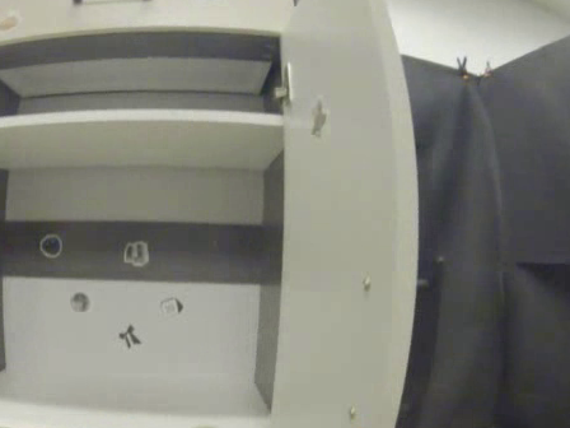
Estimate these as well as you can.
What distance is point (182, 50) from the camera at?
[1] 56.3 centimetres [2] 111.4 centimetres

[1]

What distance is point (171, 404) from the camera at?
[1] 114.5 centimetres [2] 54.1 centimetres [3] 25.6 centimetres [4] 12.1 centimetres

[2]

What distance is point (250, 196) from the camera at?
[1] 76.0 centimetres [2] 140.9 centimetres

[1]

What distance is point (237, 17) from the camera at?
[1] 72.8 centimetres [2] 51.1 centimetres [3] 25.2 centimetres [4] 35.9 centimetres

[2]

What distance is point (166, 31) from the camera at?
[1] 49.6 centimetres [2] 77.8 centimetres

[1]

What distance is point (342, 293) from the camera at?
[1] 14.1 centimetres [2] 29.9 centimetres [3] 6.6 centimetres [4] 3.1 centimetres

[2]

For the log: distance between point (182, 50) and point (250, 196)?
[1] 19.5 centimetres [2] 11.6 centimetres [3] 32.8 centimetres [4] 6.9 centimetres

[3]

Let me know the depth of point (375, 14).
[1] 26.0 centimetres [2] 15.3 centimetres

[1]

